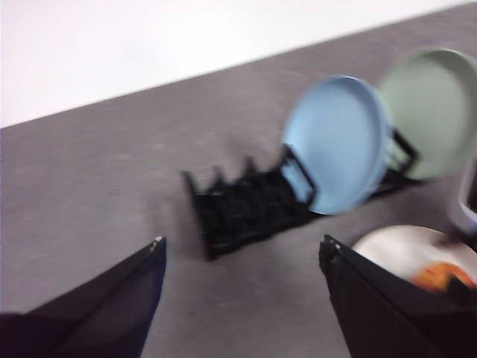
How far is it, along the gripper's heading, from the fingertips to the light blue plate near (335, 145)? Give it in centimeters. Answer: About 38.5 cm, forward only.
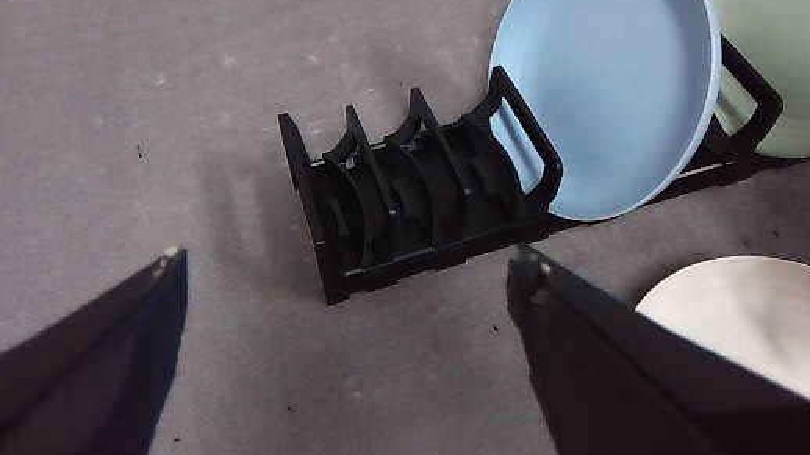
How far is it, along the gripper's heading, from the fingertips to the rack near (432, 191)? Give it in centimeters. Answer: About 36.7 cm, forward only.
